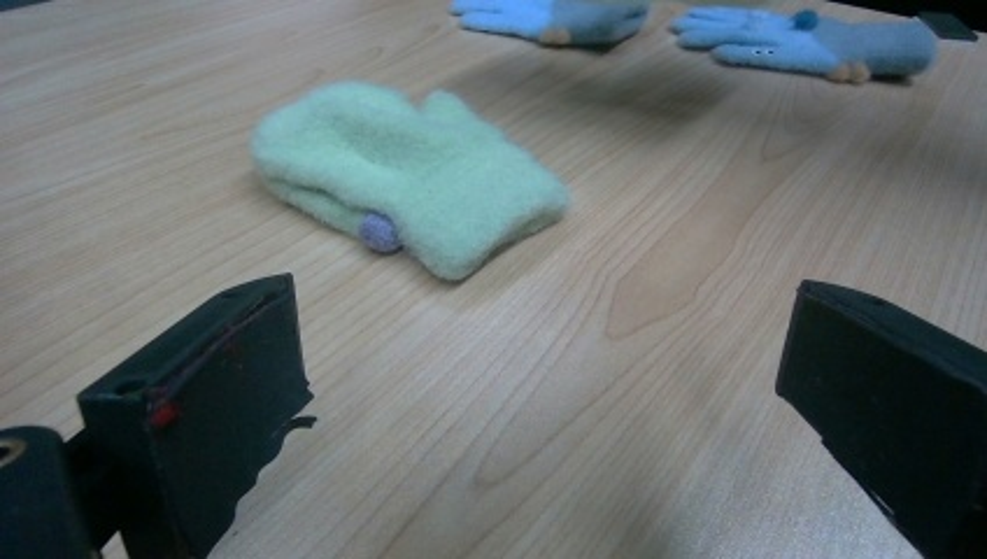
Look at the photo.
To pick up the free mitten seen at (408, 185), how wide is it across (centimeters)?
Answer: 10.8cm.
